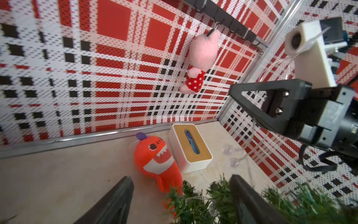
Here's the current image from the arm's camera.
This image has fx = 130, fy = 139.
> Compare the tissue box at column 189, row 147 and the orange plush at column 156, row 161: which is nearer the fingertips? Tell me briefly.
It's the orange plush that's closer.
